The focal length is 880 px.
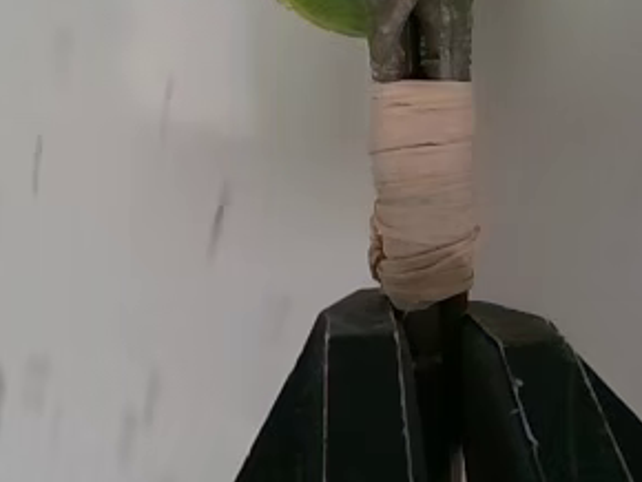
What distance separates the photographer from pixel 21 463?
0.450 feet

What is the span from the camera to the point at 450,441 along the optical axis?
8.8cm

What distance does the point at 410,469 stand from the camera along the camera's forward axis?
0.067 meters

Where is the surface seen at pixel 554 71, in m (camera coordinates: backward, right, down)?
(-0.114, 0.031, -0.022)

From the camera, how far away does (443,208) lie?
9.1 centimetres

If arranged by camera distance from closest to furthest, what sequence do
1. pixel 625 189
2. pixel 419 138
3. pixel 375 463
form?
pixel 375 463, pixel 419 138, pixel 625 189

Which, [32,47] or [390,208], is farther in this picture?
[32,47]

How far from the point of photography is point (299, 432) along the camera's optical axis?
0.233 feet

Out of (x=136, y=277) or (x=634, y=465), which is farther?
(x=136, y=277)

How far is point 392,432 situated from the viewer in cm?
7.0

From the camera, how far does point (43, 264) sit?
0.134 meters

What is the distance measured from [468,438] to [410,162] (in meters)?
0.029

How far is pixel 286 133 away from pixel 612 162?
0.046 meters

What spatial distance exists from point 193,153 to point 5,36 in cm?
3.2

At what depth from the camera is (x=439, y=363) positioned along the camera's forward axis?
0.300 feet

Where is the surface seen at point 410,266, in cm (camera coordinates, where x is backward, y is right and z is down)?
(-9.3, 1.0, 0.3)

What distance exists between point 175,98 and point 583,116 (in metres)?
0.058

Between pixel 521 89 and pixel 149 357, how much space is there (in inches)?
2.66

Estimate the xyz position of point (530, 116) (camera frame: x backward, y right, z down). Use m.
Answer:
(-0.116, 0.028, -0.017)

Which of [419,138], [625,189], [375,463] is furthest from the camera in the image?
[625,189]

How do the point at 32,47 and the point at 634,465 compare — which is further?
the point at 32,47

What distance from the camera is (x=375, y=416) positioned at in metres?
0.072

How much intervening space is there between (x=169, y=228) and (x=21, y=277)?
0.079 feet
